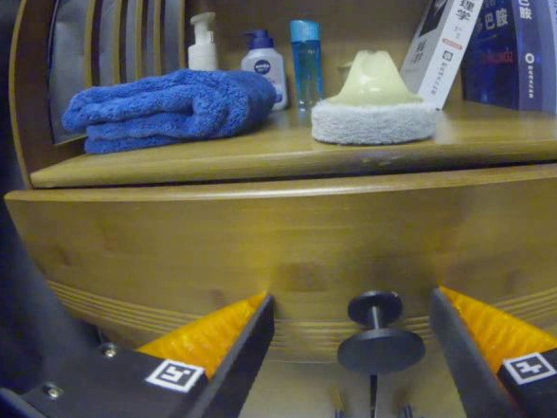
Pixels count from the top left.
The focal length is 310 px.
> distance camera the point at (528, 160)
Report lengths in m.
0.122 m
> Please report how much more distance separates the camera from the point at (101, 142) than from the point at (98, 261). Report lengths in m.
0.053 m
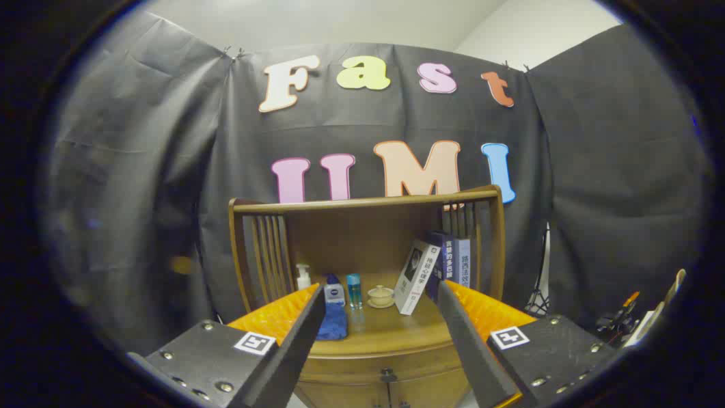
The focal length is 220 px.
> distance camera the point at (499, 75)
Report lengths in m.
0.960 m
